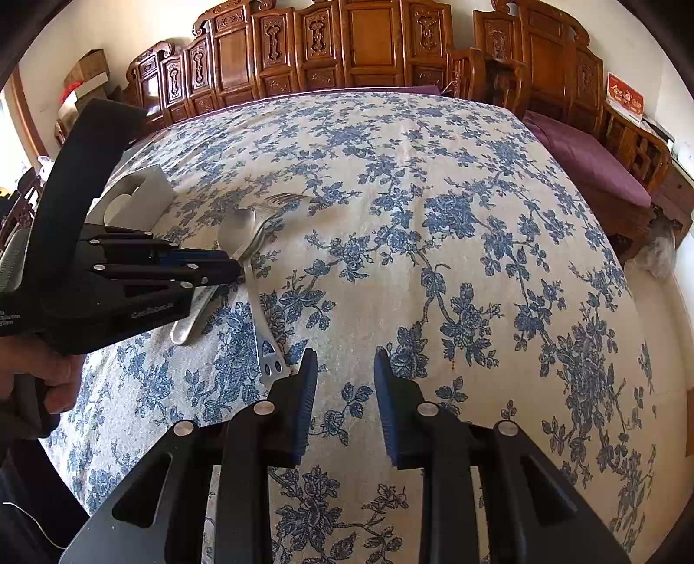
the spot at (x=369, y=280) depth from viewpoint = 183 mm
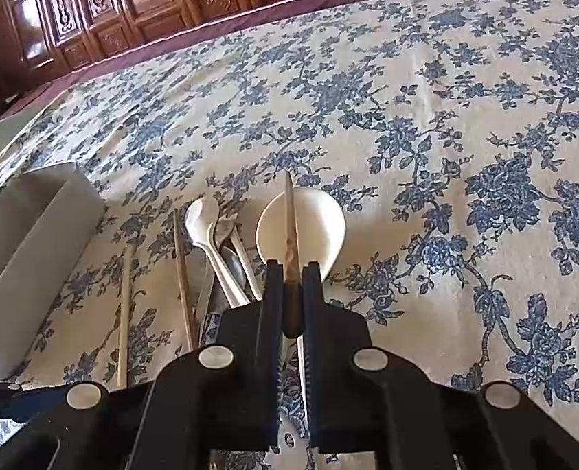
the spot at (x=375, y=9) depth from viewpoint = 527 mm
